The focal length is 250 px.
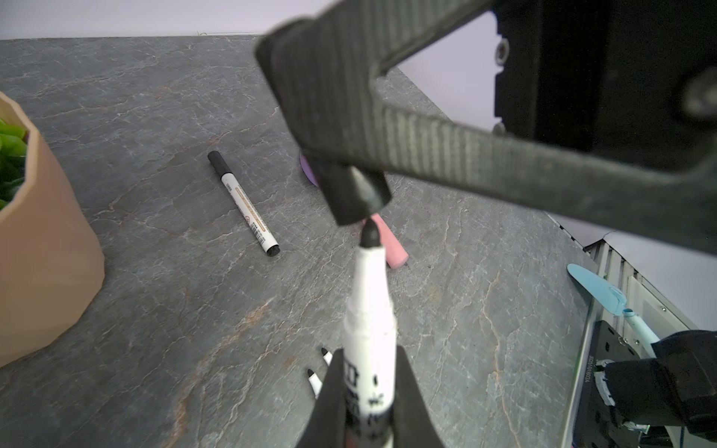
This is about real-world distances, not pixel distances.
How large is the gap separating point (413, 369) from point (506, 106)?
252 mm

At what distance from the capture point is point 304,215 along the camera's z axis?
30.3 centimetres

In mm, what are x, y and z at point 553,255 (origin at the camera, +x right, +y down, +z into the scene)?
(330, 57, 439)

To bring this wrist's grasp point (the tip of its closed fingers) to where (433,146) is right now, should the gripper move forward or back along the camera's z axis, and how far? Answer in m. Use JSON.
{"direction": "back", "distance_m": 0.054}

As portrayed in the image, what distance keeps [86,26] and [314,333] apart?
0.469 meters

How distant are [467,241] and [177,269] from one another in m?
0.359

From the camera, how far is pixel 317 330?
0.243 m

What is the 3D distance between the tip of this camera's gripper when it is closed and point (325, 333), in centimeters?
16.4

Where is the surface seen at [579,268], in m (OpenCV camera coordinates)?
(0.371, 0.078, 0.434)

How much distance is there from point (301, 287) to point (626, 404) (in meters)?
0.397

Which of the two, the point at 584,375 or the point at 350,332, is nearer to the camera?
the point at 350,332

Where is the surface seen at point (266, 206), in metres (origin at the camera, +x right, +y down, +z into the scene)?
(-0.113, -0.015, 0.292)

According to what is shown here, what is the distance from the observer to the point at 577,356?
34.1cm

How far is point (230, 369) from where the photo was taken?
20.5cm

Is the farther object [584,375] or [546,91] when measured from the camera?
[584,375]

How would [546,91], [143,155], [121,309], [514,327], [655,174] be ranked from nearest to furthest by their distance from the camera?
1. [655,174]
2. [546,91]
3. [121,309]
4. [143,155]
5. [514,327]

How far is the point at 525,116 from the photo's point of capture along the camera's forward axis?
66 millimetres

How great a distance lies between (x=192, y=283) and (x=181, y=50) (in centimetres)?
33.9

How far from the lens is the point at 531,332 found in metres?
0.334

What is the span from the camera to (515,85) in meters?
0.069

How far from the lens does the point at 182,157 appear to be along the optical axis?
11.23 inches

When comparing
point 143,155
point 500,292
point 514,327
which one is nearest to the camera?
point 143,155

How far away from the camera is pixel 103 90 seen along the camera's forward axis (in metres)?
0.294

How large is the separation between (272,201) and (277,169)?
0.159 ft

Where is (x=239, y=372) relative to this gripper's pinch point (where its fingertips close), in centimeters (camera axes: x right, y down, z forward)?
(-10.1, 6.6, 11.3)

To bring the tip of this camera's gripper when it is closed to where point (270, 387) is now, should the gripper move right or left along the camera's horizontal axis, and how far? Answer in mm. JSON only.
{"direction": "left", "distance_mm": 76}

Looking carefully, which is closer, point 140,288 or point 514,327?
point 140,288
